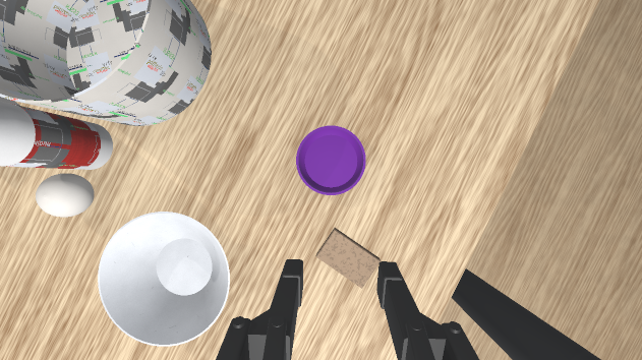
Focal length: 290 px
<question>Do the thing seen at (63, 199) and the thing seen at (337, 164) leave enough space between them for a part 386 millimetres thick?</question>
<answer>Nope</answer>
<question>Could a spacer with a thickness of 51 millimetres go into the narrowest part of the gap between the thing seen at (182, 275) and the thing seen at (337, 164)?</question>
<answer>Yep</answer>
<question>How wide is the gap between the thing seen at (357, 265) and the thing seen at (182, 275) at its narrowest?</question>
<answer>~75 millimetres</answer>
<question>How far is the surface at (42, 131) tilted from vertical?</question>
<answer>~0°</answer>
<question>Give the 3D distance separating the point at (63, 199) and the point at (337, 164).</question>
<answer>~238 millimetres</answer>
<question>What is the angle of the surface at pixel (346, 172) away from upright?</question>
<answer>~89°</answer>
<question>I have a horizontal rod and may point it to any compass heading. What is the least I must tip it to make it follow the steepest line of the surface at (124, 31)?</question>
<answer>~0°</answer>
